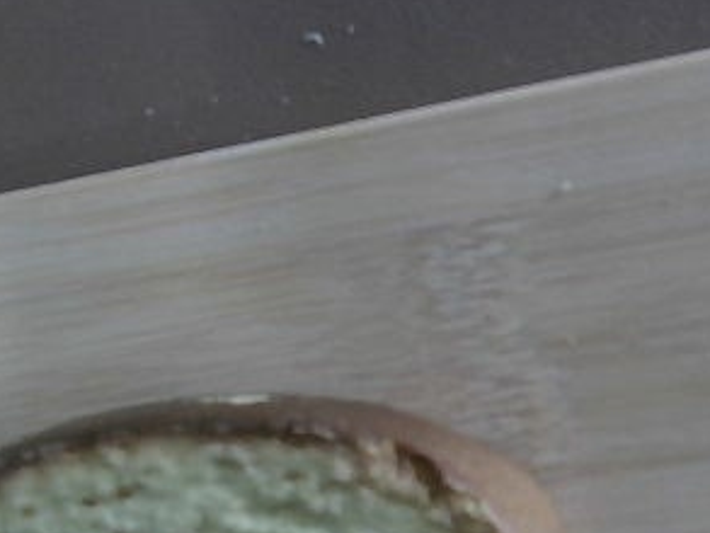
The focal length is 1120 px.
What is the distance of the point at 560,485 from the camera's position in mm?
157

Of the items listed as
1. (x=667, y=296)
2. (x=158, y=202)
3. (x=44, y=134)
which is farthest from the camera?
(x=44, y=134)

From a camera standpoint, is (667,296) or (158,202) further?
(158,202)

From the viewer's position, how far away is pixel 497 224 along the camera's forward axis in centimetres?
16.1

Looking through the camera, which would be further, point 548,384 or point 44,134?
point 44,134

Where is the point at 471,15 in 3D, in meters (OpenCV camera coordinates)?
(0.018, -0.039, 0.177)

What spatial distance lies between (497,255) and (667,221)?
0.080 ft

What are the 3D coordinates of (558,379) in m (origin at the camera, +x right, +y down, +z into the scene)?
(0.029, 0.016, 0.157)

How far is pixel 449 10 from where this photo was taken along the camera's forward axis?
17.8 cm

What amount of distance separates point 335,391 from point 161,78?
62 millimetres

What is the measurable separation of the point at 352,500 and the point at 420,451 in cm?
1.1

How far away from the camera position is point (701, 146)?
15.3 cm

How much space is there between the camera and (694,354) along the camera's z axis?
0.153 m

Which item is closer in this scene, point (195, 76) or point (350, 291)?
point (350, 291)

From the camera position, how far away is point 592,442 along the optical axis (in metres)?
0.156

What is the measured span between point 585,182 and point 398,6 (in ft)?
0.147

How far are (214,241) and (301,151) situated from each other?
0.019m

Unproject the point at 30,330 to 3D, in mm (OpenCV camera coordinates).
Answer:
(-50, 10, 179)

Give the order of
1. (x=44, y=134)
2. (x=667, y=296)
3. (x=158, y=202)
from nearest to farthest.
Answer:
1. (x=667, y=296)
2. (x=158, y=202)
3. (x=44, y=134)

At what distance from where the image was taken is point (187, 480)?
0.149m

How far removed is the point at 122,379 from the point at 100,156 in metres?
0.041

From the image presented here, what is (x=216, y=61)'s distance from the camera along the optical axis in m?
0.188

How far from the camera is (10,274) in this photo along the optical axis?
0.180 meters
